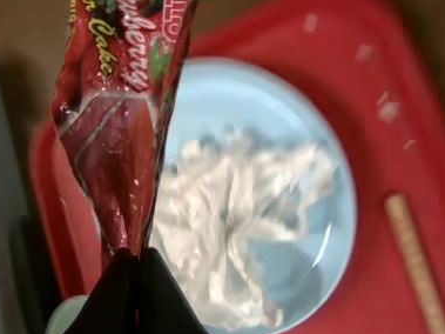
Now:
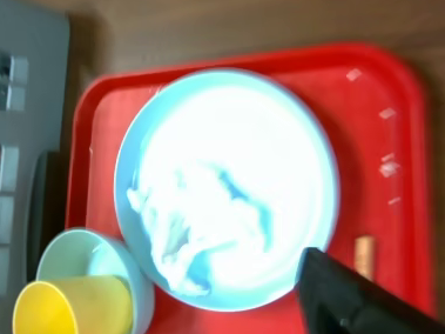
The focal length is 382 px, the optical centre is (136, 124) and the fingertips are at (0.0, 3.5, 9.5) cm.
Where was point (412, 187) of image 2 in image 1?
[424, 124]
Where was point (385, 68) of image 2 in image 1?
[344, 3]
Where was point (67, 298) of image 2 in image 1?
out of view
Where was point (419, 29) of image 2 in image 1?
out of view
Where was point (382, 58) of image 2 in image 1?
out of view
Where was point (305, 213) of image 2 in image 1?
[319, 193]
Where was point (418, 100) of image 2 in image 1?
[393, 25]
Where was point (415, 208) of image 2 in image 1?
[436, 146]
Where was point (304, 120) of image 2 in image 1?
[278, 92]
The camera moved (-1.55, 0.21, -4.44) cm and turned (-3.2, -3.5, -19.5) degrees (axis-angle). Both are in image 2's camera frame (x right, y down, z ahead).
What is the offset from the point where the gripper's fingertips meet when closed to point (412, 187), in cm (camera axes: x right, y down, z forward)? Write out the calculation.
Same point in image 1: (424, 124)
Lens distortion: small
With the camera's turn undone = (424, 124) rotated by (3.2, 3.5, 19.5) degrees = (446, 207)
Disparity in x = 446 - 412 = 34 px
Pixels from centre = 446 - 136 = 310 px
Depth = (focal length * move right - pixels from centre * move ahead) / disparity = (382 * (-1.55) - 310 * (-4.44)) / 34 = (-592.1 - (-1376.4)) / 34 = 784.3 / 34 = 23.1 cm
Right of the camera ≈ 16.9 cm
Down from the camera ≈ 3.9 cm
Offset = (right, down, depth) - fingertips = (16.9, 3.9, 23.1) - (0.0, 3.5, 9.5) = (16.9, 0.4, 13.6) cm
Between the fingers? no
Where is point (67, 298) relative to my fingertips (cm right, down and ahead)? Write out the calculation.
Same point in image 1: out of view, so can't triangulate
Estimated depth ≈ 28.5 cm
Right of the camera = (x - centre x) * depth / focal length = (67 - 136) * 28.5 / 382 = -5.1 cm
Down from the camera = (y - centre y) * depth / focal length = (298 - 124) * 28.5 / 382 = 13.0 cm
Offset = (right, down, depth) - fingertips = (-5.1, 13.0, 28.5) - (0.0, 3.5, 9.5) = (-5.1, 9.5, 19.0) cm
Between the fingers? no
